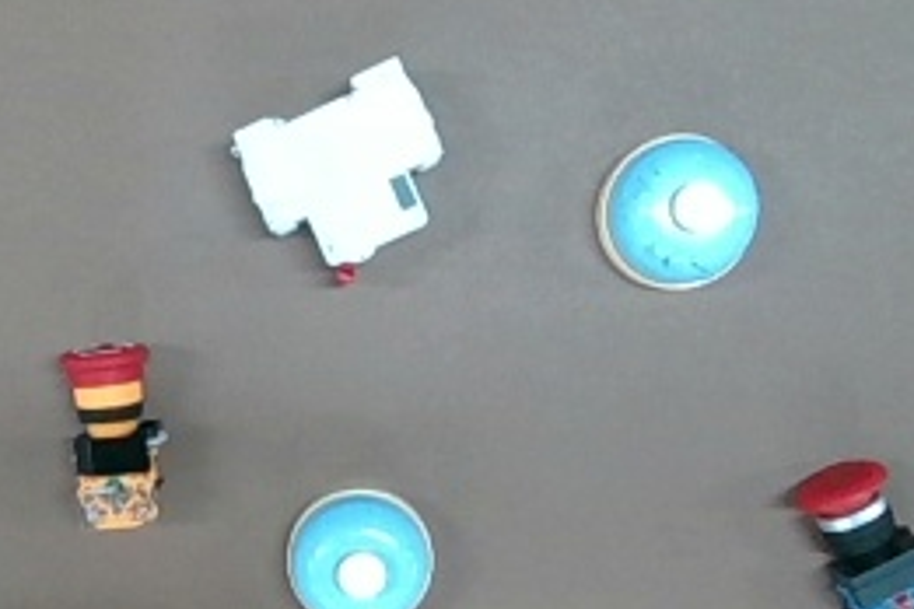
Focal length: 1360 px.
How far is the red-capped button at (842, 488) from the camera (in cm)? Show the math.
True size ~ 3.6 cm
Opposite edges: (796, 488), (884, 488)
Size in pixels = 884 - 796 = 88 px
Depth = focal length * true size / size in pixels = 1360 * 3.6 / 88 = 55.6 cm
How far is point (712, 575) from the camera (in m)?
0.59
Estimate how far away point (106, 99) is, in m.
0.58
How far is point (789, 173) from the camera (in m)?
0.57
